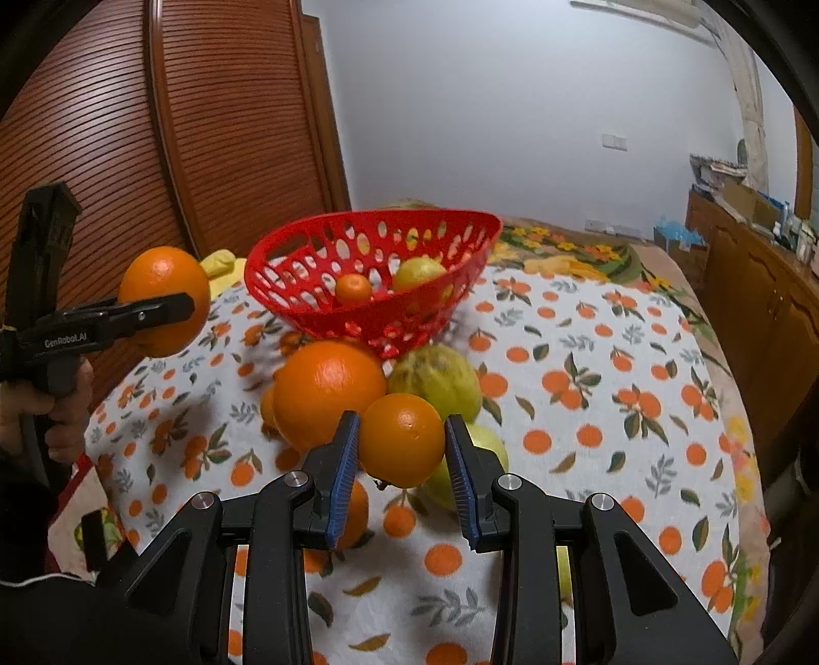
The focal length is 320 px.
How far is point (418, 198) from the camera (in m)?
2.18
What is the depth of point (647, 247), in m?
1.04
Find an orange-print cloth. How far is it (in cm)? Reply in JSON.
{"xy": [595, 382], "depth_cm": 22.8}
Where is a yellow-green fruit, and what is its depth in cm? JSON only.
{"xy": [436, 488], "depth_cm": 15.4}
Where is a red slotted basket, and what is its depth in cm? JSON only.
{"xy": [456, 241], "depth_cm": 35.2}
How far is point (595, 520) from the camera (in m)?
0.06
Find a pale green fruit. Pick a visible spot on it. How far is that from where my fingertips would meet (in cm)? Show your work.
Where the fingertips would meet: at (403, 426), depth ≈ 12.9 cm
Pale green fruit: at (433, 372), depth ≈ 18.0 cm
Forward = object depth − fingertip depth = 18.0 − 12.9 = 5.1 cm
Right of the fingertips ≈ 1.8 cm
Down from the fingertips ≈ -1.7 cm
Distance = √(forward² + right² + down²) = √(5.1² + 1.8² + (-1.7)²) = 5.7 cm
